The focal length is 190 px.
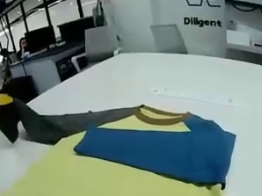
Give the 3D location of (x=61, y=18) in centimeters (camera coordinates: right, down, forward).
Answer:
(-150.2, -188.7, 376.1)

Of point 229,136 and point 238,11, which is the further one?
point 238,11

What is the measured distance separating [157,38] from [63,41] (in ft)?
6.933

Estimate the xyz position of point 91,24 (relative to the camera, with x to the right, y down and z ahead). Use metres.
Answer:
(-0.680, -1.356, 3.141)

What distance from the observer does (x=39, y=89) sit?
7.832 feet

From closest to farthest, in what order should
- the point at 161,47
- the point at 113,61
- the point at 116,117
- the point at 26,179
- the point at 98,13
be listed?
the point at 26,179 < the point at 116,117 < the point at 113,61 < the point at 161,47 < the point at 98,13

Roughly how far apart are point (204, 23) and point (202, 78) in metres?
2.101

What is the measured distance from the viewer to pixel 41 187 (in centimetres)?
26.4

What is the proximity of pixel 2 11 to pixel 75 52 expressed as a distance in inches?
167.63

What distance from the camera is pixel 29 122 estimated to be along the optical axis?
421 millimetres

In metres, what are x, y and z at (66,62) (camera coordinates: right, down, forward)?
(-0.798, -0.475, 2.238)

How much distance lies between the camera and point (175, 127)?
0.384 m

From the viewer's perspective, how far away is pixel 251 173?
0.802 ft

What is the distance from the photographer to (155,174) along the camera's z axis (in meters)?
0.272

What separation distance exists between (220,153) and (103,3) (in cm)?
264.2

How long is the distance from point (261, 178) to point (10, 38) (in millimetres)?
6187

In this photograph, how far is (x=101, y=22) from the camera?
2512 millimetres

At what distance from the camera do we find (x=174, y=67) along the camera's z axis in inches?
32.41

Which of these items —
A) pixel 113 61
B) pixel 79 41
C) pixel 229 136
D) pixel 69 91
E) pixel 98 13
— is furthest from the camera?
pixel 79 41

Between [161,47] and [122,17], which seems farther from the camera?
[122,17]

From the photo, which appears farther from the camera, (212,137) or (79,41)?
(79,41)

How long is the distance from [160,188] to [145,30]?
248.2 cm

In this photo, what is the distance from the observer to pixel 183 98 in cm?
51.7
